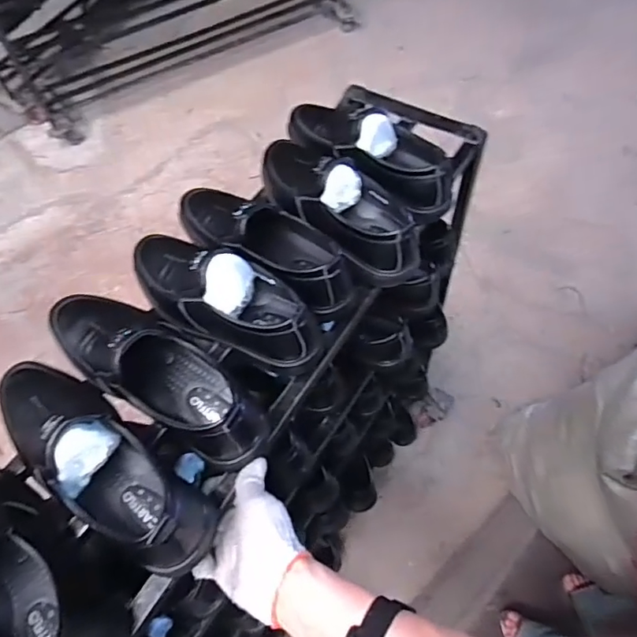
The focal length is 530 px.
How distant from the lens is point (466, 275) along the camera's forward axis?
2036mm

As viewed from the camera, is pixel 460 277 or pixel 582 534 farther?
pixel 460 277

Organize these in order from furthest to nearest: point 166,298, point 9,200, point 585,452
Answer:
point 9,200 → point 585,452 → point 166,298

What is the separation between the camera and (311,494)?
942 millimetres

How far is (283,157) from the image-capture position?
2.287 feet

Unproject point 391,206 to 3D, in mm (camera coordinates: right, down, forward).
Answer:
(90, -138, 656)

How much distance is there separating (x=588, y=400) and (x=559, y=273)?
0.84 m

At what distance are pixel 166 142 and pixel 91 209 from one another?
0.52 meters

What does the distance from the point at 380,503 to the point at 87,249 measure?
1.50 metres

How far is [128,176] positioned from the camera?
237.3 centimetres

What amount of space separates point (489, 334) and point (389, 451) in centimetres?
75.7

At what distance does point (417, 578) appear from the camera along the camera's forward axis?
4.661 feet

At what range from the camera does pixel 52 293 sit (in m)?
2.00

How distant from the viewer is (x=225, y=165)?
2.36m

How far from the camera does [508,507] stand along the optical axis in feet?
4.96

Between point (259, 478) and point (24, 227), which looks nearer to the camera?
point (259, 478)

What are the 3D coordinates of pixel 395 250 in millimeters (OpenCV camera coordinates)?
(88, -78, 607)

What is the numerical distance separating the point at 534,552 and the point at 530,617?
161 mm

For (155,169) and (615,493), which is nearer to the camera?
(615,493)

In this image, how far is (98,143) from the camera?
8.244 feet

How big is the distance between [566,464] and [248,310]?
1040mm

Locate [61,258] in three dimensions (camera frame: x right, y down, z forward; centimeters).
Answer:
(-103.3, -24.2, 212.8)

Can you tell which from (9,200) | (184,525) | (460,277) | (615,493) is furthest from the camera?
(9,200)
